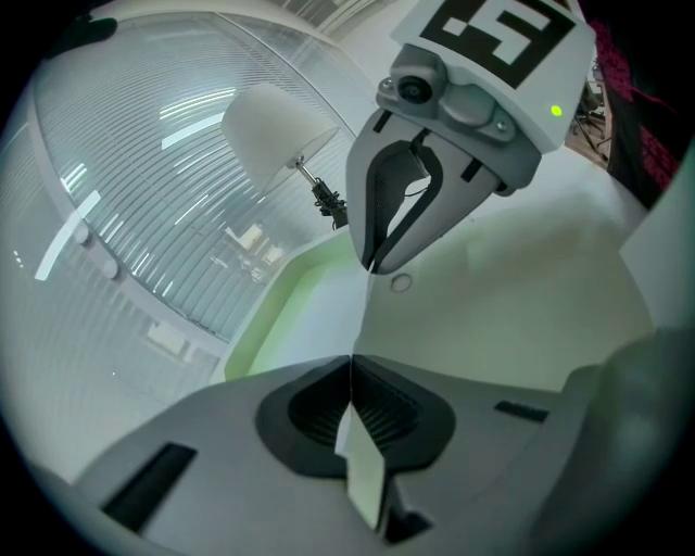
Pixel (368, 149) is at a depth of 8.9 centimeters.
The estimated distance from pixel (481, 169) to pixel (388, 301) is 13.5 centimeters.
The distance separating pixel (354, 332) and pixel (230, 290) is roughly 26.2 centimeters.
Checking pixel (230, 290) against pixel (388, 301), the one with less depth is pixel (388, 301).
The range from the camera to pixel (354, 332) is 16.5 centimeters.
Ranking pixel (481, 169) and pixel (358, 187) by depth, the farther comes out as pixel (358, 187).
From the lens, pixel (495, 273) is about 11.3 centimeters away.
